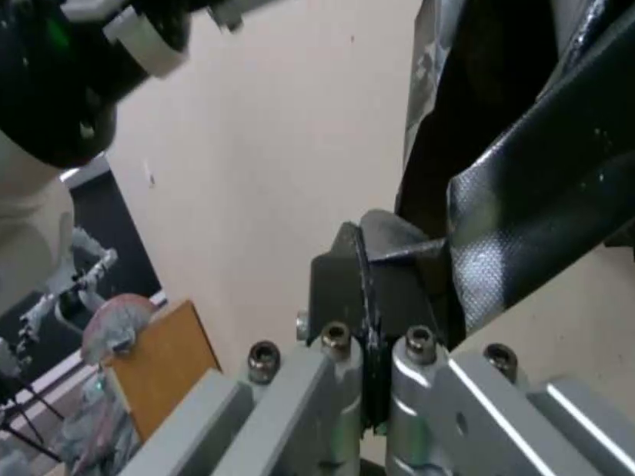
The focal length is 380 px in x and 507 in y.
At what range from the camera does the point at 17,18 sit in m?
0.121

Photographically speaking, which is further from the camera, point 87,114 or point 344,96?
point 344,96

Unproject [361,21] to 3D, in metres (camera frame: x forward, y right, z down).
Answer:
(0.422, 0.050, -0.187)

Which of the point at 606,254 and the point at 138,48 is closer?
the point at 138,48

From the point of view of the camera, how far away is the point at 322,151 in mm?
556

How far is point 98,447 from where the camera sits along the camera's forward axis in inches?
67.18

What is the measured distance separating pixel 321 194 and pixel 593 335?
0.379 meters

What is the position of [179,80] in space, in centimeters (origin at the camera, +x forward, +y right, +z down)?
(83.0, -30.4, -26.2)

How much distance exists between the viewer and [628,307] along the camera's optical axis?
13.18 inches

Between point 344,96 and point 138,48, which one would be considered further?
point 344,96

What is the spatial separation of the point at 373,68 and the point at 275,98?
20.6 centimetres

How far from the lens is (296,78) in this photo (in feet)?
1.761

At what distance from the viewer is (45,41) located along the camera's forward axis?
124 millimetres

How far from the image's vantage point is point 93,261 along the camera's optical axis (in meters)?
2.651

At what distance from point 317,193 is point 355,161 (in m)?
0.107

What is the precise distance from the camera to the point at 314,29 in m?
0.478

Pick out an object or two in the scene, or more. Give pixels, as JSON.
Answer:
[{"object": "black film", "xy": [516, 217]}]

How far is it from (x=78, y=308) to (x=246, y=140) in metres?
2.392
